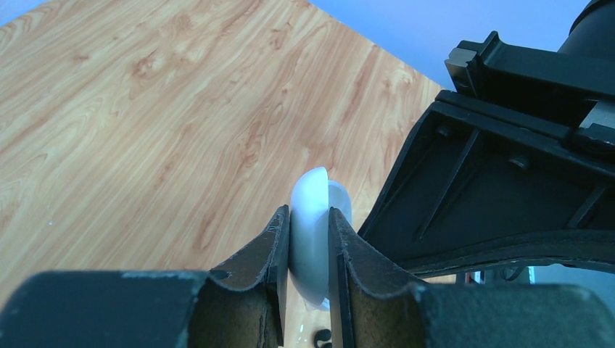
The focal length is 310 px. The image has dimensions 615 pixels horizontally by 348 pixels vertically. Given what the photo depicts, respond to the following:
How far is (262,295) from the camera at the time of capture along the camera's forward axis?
0.069 m

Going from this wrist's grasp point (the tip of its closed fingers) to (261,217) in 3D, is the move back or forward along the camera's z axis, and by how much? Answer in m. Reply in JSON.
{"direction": "forward", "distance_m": 0.257}

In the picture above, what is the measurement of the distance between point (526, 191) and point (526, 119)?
0.025 metres

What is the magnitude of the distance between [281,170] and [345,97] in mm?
209

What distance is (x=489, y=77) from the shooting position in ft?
0.365

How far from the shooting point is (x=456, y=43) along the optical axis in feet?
2.204

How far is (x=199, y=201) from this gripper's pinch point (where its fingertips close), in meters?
0.273

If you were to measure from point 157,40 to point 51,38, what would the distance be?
4.96 inches

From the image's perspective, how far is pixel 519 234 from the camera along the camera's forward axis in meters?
0.100

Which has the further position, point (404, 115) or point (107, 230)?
point (404, 115)

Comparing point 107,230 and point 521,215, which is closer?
point 521,215

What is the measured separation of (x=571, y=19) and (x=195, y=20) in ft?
2.224

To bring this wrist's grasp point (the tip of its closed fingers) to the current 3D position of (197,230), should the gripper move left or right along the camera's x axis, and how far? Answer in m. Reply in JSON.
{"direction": "left", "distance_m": 0.135}

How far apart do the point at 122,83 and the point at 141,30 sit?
0.104 meters

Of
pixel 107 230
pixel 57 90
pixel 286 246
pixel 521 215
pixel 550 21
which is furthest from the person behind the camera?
pixel 550 21

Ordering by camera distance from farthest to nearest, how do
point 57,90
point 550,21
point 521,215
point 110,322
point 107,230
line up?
point 550,21, point 57,90, point 107,230, point 521,215, point 110,322

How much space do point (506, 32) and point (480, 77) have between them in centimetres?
66.3

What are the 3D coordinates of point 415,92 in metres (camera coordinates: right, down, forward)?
(0.215, -0.179, 0.660)

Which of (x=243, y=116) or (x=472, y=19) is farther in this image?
(x=472, y=19)

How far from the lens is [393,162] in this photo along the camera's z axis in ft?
1.782

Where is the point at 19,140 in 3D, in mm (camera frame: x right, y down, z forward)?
(-319, -40, 337)

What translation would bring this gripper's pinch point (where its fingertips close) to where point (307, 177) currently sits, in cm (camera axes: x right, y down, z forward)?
(-0.1, -1.7, 0.2)

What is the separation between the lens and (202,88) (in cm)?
45.8

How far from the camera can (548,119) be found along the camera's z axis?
10.9 centimetres

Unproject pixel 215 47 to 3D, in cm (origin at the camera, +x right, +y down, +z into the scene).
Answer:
(-15.7, -20.9, 50.3)

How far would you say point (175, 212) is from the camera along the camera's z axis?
0.368 metres

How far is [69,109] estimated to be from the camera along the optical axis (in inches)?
14.65
